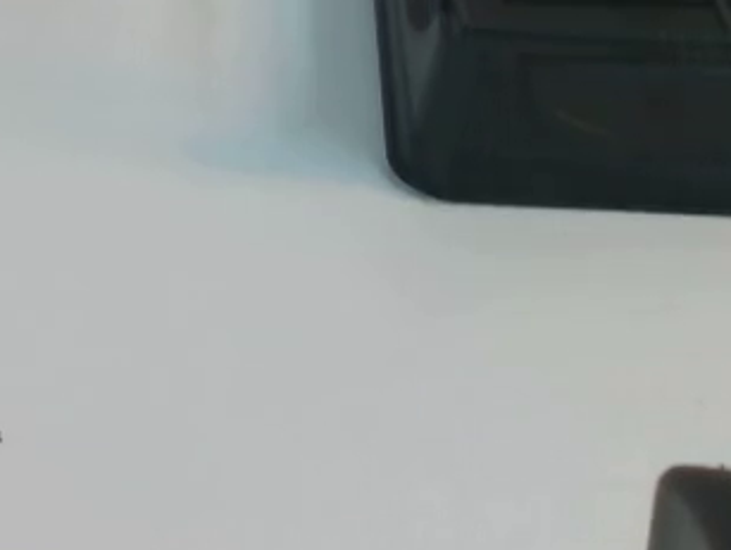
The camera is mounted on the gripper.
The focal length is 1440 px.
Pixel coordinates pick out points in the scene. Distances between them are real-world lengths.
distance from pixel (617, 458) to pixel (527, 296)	5.4 cm
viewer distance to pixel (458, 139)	39.1 cm
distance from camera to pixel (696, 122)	39.0 cm
